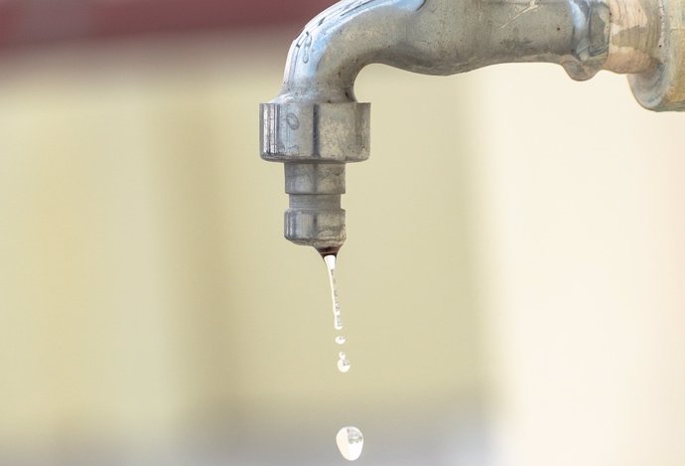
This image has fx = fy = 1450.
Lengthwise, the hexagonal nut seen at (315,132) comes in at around 1.2 inches.
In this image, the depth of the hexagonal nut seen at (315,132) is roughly 15.7 inches.
